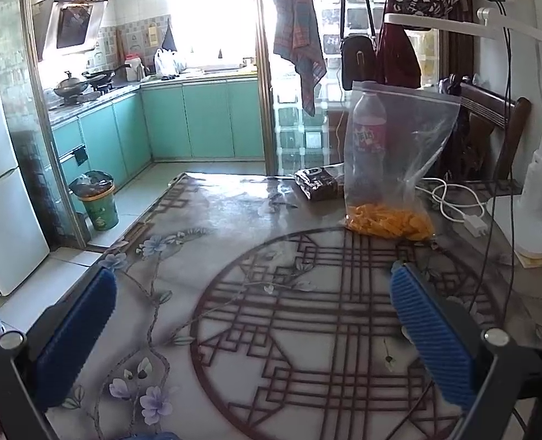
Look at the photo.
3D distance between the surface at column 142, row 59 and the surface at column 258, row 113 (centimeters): 149
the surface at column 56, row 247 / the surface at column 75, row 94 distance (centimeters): 122
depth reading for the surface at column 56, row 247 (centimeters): 191
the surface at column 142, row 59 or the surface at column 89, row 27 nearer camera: surface at column 89, row 27
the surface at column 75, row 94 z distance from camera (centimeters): 220
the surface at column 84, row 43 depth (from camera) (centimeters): 238
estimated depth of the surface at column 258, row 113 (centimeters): 270
